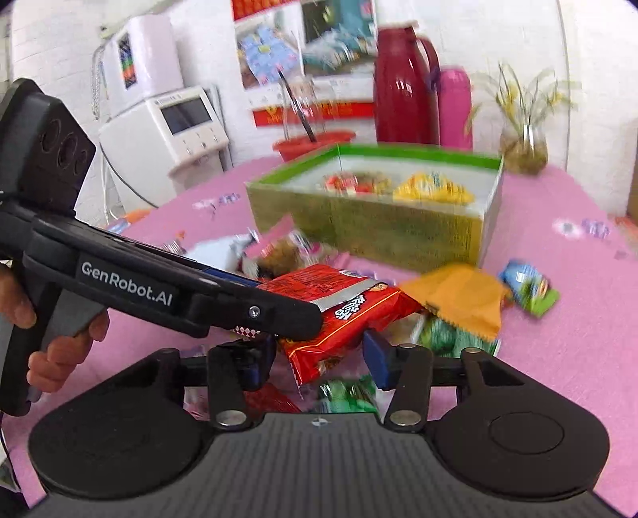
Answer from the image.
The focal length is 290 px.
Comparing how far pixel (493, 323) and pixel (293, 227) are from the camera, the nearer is pixel (493, 323).
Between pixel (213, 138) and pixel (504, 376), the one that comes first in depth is pixel (504, 376).
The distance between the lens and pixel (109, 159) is 83.2 centimeters.
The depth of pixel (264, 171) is 68.5 centimeters.
